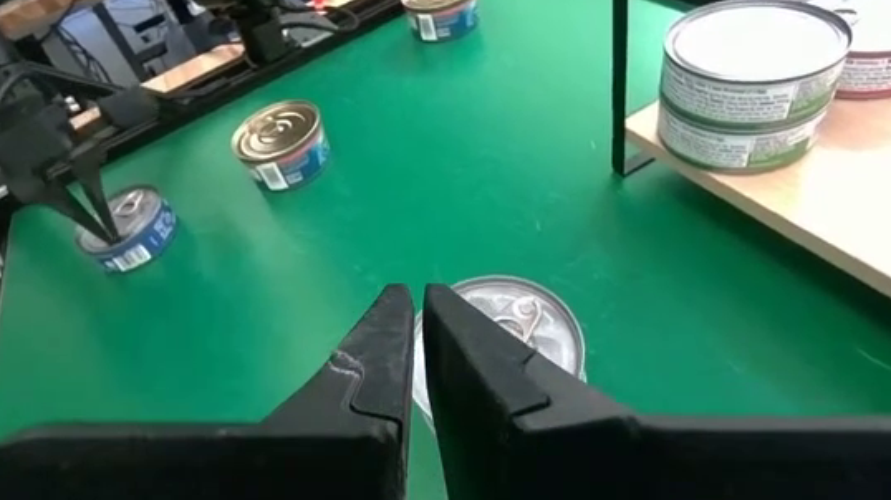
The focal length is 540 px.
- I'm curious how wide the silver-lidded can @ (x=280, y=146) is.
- 0.076 meters.
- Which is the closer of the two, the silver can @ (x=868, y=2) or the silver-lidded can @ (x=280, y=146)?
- The silver can.
